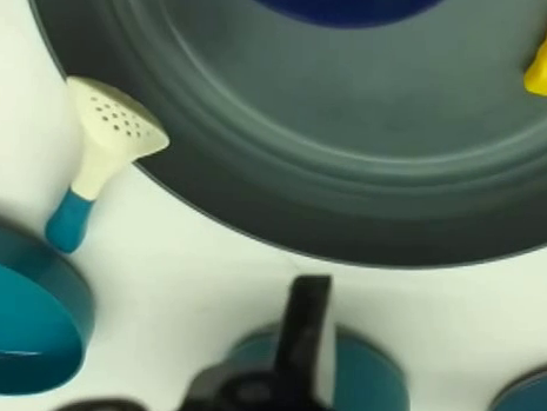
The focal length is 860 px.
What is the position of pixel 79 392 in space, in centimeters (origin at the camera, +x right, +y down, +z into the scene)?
(-11.2, 11.0, 53.0)

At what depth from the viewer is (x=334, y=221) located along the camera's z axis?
37.2cm

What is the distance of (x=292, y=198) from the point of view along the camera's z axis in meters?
0.37

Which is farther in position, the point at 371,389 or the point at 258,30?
the point at 371,389

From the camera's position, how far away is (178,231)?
425 mm

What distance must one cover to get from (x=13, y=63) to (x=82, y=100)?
6.7 centimetres

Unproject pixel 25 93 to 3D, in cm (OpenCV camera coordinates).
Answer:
(-10.3, -4.7, 38.1)

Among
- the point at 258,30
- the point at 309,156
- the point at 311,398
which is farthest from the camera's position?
the point at 309,156

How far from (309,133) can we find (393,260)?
65 millimetres

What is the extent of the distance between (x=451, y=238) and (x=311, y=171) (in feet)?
0.22

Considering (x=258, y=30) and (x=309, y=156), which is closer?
(x=258, y=30)

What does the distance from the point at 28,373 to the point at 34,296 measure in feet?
0.17

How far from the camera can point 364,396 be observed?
0.44 m

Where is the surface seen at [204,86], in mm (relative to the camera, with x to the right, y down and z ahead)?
(-27, -48, 354)

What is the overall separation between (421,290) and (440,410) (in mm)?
103

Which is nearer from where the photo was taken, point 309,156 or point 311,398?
point 311,398

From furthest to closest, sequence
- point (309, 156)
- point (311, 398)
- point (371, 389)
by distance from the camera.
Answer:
point (371, 389)
point (309, 156)
point (311, 398)

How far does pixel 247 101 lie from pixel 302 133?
0.088 ft

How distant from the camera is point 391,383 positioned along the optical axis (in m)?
0.46

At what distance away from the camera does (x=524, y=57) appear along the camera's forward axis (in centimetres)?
32.7

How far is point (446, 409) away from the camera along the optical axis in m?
0.49

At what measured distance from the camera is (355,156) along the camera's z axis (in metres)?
0.37

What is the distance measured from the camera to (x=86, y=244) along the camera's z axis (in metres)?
0.44
